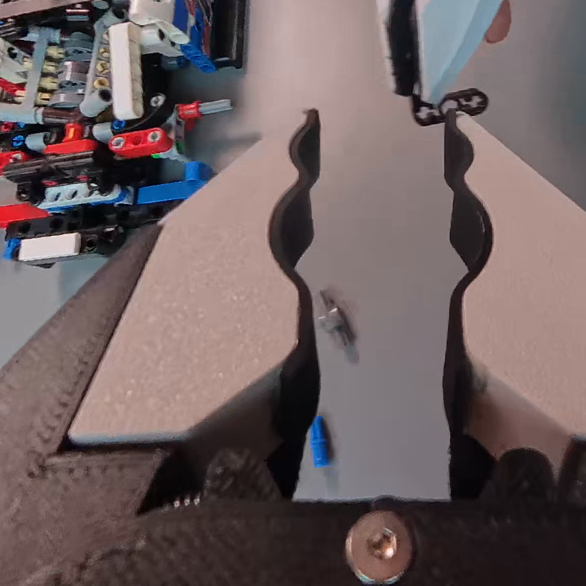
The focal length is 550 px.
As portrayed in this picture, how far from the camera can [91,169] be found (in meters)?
0.229

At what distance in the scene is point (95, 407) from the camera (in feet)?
0.247

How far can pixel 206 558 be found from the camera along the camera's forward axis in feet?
0.189

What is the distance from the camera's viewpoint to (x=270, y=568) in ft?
0.185

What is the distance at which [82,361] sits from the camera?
0.080m

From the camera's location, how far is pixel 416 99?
158 mm

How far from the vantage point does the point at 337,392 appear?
0.683ft

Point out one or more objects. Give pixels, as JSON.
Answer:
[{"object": "small black angled Lego beam", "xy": [453, 106]}]

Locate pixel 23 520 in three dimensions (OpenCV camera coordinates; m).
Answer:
(-0.026, 0.021, 0.067)

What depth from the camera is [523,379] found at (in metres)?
0.070

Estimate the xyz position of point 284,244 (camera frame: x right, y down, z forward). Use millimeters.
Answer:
(-1, -10, 98)
